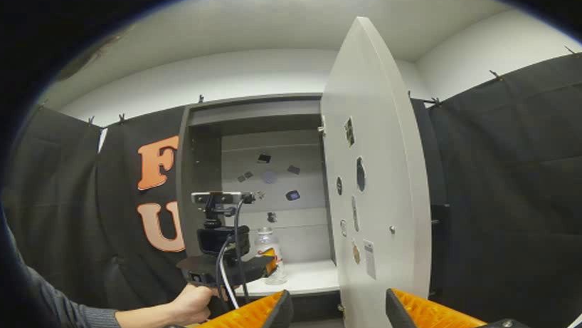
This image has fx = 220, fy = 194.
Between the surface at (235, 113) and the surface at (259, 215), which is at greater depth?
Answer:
The surface at (259, 215)
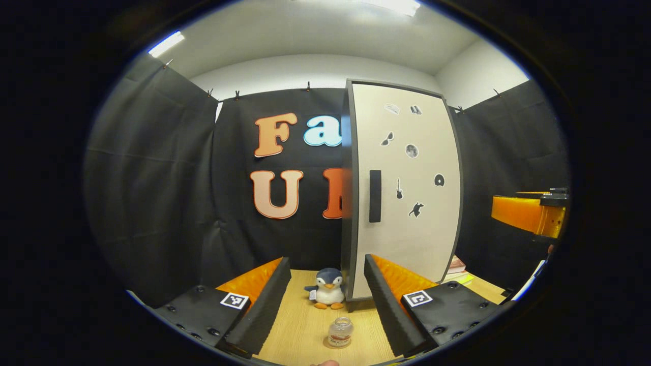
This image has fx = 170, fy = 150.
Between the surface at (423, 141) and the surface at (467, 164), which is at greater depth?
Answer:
The surface at (467, 164)
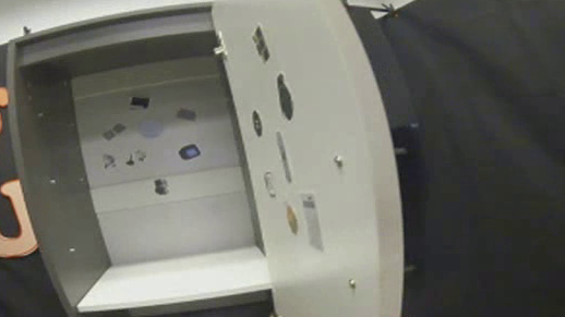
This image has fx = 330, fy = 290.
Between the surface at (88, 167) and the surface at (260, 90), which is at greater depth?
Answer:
The surface at (88, 167)
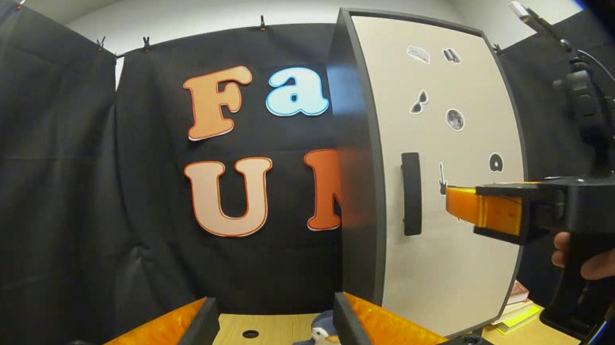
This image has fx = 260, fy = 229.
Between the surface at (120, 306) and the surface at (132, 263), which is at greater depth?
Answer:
The surface at (132, 263)
